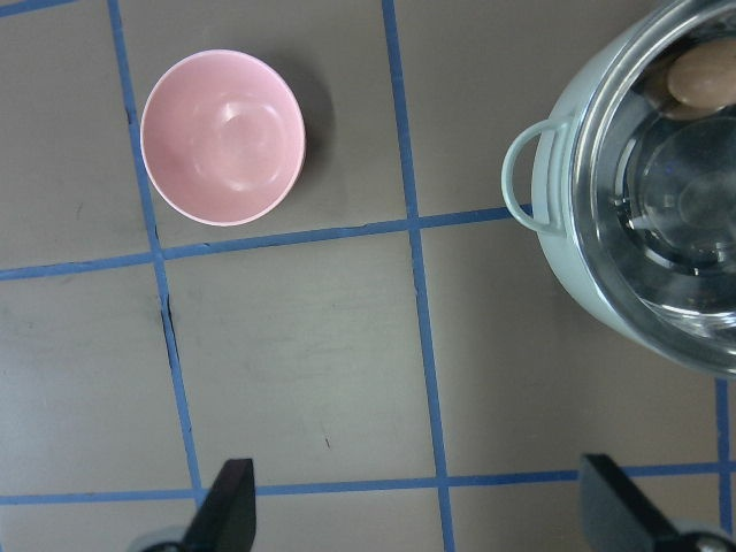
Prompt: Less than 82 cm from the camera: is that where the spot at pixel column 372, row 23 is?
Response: Yes

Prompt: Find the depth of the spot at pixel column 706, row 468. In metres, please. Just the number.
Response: 0.449

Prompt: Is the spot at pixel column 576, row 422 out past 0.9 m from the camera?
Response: No

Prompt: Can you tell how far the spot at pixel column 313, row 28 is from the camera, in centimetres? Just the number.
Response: 44.4

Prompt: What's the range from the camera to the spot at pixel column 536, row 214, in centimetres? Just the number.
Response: 36.9

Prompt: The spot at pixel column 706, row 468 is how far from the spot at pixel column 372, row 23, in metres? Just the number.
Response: 0.467

